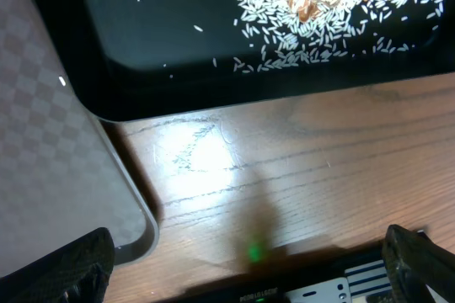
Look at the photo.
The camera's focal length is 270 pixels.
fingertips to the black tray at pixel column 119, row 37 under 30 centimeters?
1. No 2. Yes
2. Yes
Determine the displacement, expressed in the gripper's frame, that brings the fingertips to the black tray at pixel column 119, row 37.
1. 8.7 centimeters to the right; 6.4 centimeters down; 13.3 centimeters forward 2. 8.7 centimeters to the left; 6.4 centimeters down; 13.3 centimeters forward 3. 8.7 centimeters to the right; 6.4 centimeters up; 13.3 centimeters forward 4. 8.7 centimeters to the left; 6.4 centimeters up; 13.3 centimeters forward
4. 8.7 centimeters to the left; 6.4 centimeters up; 13.3 centimeters forward
